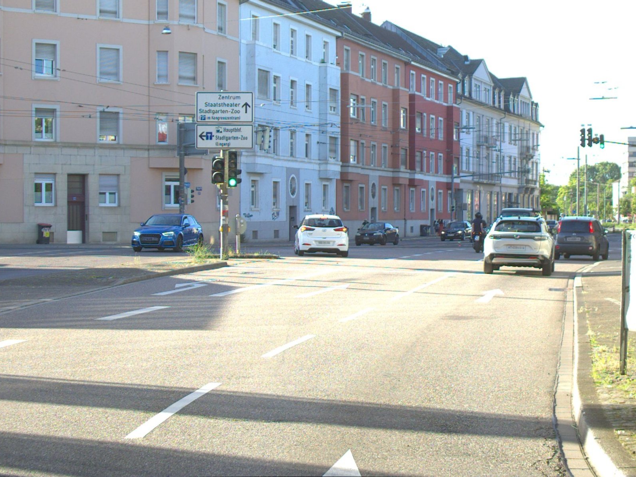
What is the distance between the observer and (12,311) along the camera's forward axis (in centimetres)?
1975

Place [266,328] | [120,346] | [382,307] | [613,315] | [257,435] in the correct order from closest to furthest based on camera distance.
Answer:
[257,435] → [120,346] → [266,328] → [613,315] → [382,307]

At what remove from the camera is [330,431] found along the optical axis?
30.9 feet

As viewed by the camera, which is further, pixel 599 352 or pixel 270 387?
pixel 599 352

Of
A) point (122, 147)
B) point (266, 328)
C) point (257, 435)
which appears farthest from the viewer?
point (122, 147)

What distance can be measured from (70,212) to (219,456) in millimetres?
64046

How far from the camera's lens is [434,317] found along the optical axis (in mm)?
19928

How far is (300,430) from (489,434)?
130 centimetres

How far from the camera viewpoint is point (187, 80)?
74277mm

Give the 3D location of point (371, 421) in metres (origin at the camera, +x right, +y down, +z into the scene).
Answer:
(0.38, 1.32, 9.91)

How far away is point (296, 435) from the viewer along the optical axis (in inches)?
363

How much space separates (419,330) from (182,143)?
189ft

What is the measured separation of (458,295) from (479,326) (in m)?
7.00

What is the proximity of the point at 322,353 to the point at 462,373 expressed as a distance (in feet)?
6.41

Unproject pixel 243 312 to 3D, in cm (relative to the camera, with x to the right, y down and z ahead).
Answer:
(-110, 107, 2000)

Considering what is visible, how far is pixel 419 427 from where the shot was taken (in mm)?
9635

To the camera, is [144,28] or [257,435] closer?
[257,435]

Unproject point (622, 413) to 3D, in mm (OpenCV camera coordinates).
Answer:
(2117, 1211, 9501)

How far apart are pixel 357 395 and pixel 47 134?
61164 mm

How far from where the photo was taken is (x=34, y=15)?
2748 inches

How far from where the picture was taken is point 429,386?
12.0 m

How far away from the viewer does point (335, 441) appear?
9.00 metres

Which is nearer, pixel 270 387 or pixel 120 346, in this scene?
pixel 270 387
